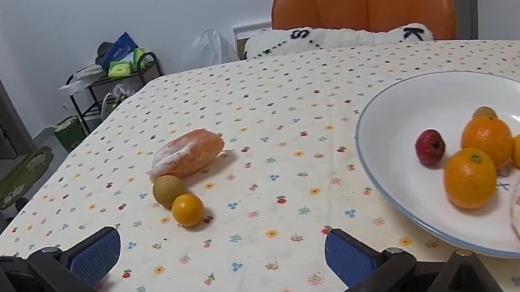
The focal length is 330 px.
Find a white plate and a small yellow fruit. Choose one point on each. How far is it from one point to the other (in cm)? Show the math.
White plate: at (442, 102), depth ≈ 24.0 cm
Small yellow fruit: at (188, 208), depth ≈ 23.4 cm
Offset in the image plane ≈ 23.7 cm
Depth offset = 24.0 - 23.4 = 0.6 cm
Straight-line distance = sqrt(offset in the image plane^2 + depth offset^2) = sqrt(23.7^2 + 0.6^2) = 23.7 cm
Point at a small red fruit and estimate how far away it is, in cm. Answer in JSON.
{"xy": [429, 147], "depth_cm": 19.8}
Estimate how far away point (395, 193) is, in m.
0.177
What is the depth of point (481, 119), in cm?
17.7
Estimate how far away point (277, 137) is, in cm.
31.0
